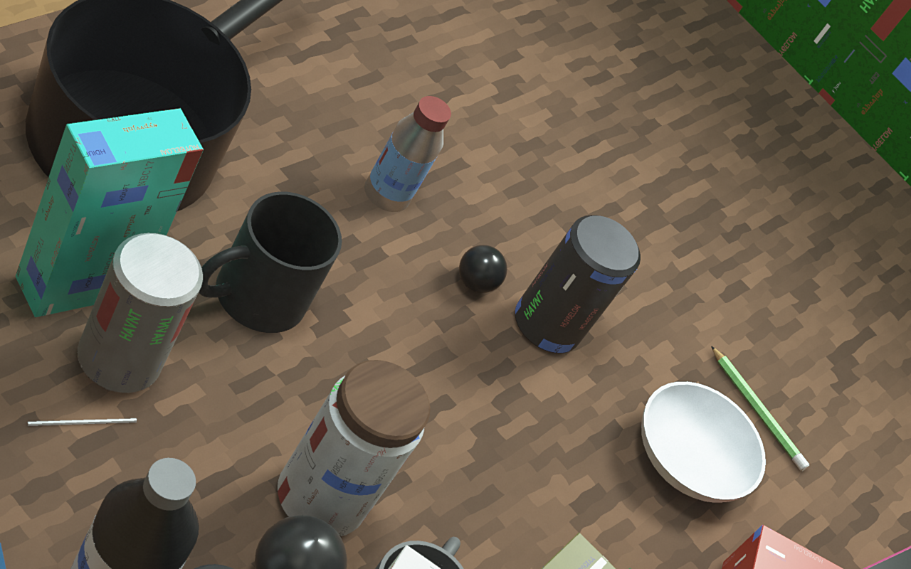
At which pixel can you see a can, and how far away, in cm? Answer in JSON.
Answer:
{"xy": [139, 312], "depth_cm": 119.6}

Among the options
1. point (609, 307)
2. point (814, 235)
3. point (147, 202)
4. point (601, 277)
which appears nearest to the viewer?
point (147, 202)

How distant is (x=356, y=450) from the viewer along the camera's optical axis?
46.37 inches

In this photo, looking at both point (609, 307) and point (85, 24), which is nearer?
point (85, 24)

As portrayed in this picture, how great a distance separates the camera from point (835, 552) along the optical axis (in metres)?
1.470

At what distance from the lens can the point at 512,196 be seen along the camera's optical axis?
1.583 meters

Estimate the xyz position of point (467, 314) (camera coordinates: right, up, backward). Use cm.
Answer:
(1.0, -2.6, -146.8)

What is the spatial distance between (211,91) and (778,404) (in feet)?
1.947

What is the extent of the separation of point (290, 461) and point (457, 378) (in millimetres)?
212

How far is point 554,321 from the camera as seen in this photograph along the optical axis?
144.6 cm

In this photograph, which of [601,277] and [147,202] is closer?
[147,202]

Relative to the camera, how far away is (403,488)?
1326 millimetres

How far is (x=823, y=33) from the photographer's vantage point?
1.858 meters

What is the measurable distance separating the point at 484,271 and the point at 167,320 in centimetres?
34.4

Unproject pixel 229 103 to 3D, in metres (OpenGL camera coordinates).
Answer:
(-0.194, 0.155, -1.431)

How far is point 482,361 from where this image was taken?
4.728 feet

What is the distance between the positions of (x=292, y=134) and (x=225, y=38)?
0.132 m

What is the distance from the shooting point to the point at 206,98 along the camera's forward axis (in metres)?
1.461
